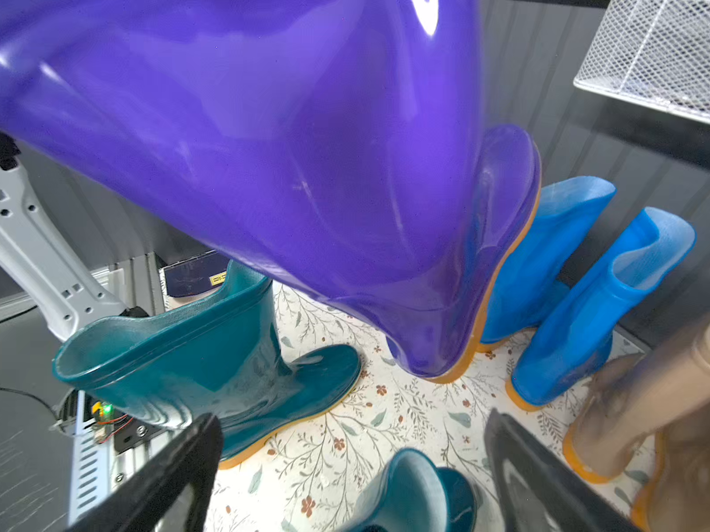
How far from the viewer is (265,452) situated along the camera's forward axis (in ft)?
1.341

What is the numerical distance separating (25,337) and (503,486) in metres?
0.750

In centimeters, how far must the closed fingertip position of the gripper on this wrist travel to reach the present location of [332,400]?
36.5

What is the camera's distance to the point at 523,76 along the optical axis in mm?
582

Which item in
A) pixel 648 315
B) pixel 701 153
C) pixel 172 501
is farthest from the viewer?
pixel 648 315

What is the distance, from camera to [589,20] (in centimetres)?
47.0

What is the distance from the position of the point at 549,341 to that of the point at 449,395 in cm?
16.3

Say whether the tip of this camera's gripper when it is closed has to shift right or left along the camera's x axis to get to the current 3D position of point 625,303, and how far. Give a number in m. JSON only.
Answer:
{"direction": "right", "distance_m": 0.237}

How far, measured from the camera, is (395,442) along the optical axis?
41.9 cm

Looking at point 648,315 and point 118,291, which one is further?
point 118,291

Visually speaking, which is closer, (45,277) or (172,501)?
(172,501)

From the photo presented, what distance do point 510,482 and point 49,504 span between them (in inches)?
21.17

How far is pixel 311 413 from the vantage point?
0.424 meters

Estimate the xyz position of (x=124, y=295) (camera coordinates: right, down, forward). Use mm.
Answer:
(-454, 55, 594)

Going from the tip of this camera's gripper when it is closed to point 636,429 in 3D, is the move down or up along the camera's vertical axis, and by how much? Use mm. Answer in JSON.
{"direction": "down", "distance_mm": 104}

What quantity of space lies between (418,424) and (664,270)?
0.329m

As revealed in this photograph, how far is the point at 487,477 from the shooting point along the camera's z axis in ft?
1.284

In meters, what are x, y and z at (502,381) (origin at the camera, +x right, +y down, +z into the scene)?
(0.238, 0.173, 0.483)

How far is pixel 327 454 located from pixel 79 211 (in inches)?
24.26

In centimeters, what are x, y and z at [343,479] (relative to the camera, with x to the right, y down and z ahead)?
(-1.5, 25.5, 38.8)

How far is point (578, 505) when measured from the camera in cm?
6.0

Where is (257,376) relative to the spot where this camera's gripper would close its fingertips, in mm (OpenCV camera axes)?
(-105, 60, 226)

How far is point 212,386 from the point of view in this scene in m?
0.281

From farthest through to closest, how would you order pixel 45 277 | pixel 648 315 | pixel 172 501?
1. pixel 648 315
2. pixel 45 277
3. pixel 172 501

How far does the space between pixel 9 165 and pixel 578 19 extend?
2.519 ft

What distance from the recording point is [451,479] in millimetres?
354
